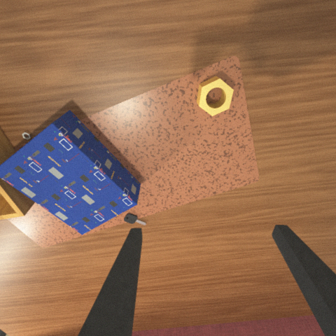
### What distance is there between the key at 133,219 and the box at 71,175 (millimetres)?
About 155 millimetres.

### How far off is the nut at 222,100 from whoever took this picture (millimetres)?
About 250 millimetres.

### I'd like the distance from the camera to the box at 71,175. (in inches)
About 10.2 inches.

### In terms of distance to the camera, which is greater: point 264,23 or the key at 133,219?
The key at 133,219.

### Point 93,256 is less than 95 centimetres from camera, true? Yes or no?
Yes.

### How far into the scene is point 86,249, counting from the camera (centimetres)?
About 42.2 centimetres.

